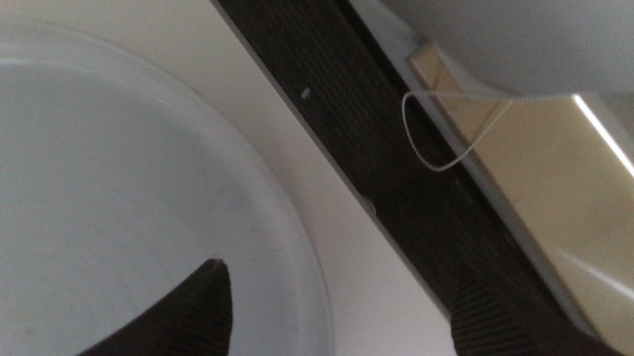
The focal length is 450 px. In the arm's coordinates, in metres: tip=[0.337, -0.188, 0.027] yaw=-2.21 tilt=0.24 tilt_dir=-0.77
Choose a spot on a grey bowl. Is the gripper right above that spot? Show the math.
Grey bowl: pixel (118, 198)
Where the gripper would land: (332, 271)
Gap right in the picture ~ -0.069 m
Gap up in the picture ~ 0.024 m
Picture right, in the arm's axes = (cos(yaw), sin(yaw)) = (cos(-2.21), sin(-2.21)) = (-0.597, -0.803)
Picture up, in the arm's axes = (-sin(yaw), cos(yaw)) = (0.803, -0.597)
Move = gap right * picture right + gap up * picture up = -0.069 * (-0.597, -0.803) + 0.024 * (0.803, -0.597) = (0.060, 0.041) m
Target = tip + move = (0.337, -0.188) + (0.060, 0.041) = (0.397, -0.147) m
Length of the move = sqrt(0.060**2 + 0.041**2) = 0.073 m
Lined up (within 0.02 m)? 0.073 >= 0.02, so no
